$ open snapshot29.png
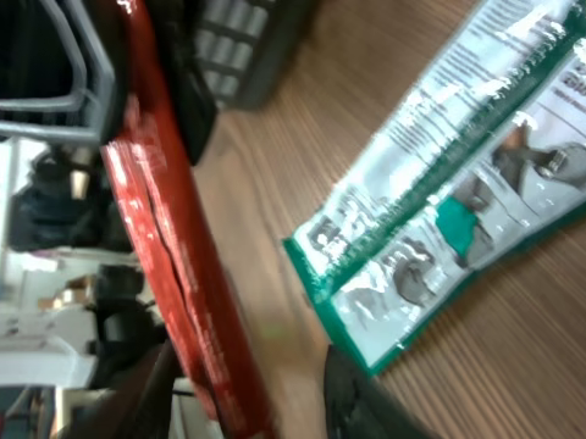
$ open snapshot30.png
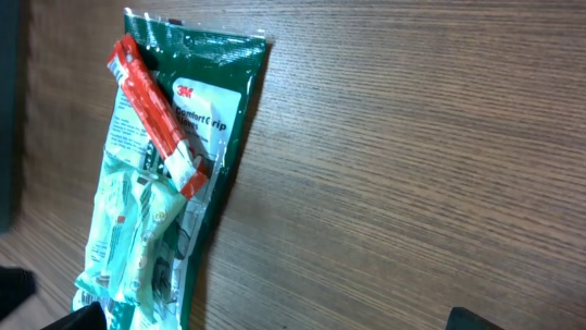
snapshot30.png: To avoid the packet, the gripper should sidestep right.
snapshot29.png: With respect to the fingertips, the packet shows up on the right side of the frame.
